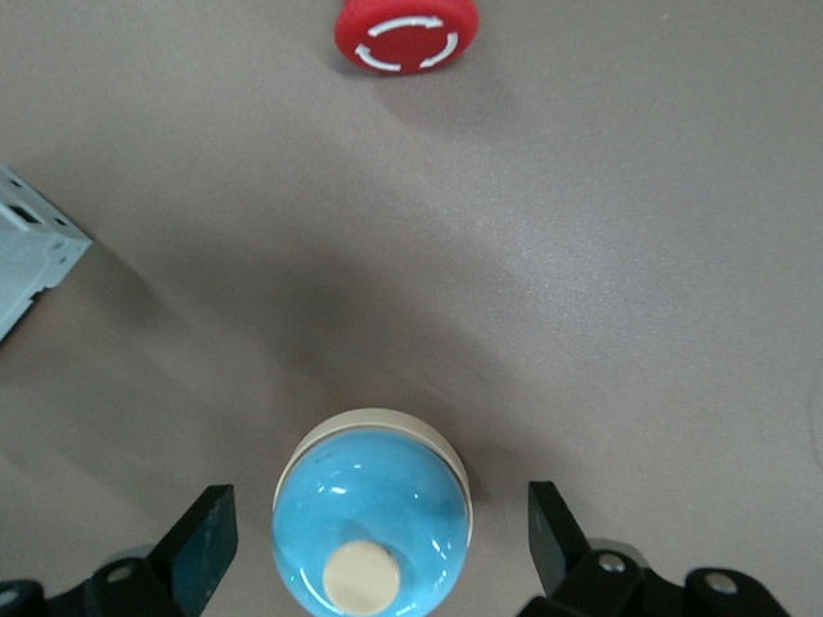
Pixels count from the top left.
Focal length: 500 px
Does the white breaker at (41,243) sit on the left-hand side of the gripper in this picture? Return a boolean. true
